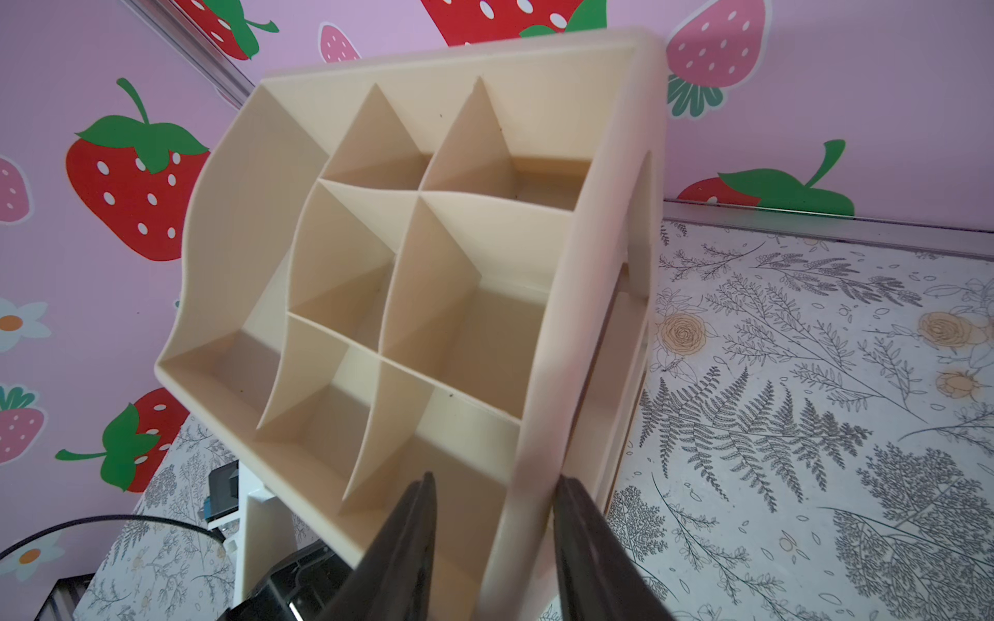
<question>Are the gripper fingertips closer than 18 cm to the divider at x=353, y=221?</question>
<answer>Yes.</answer>
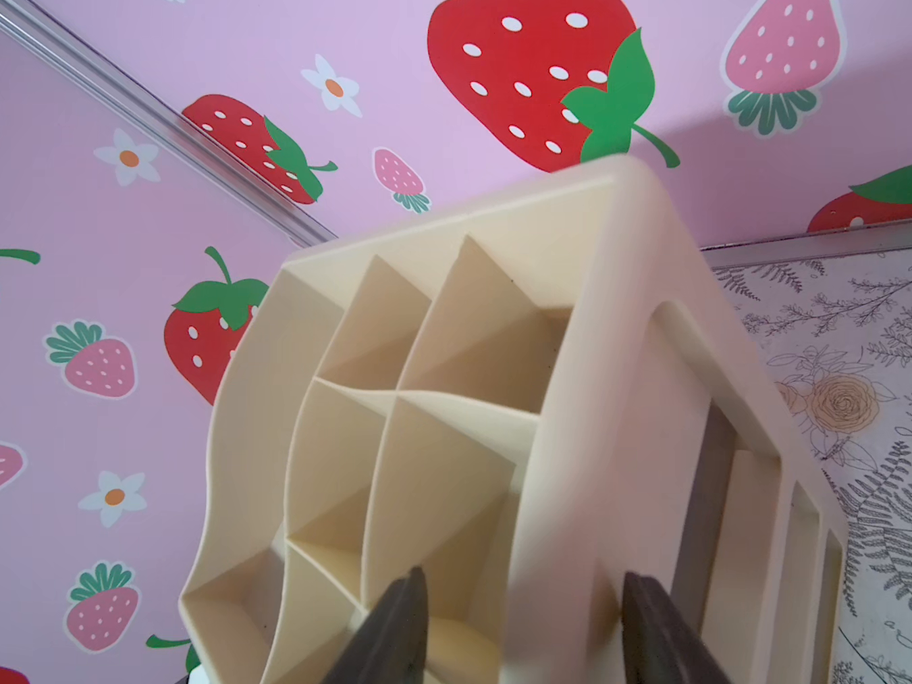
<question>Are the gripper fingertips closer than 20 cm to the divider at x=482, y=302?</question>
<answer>Yes.</answer>
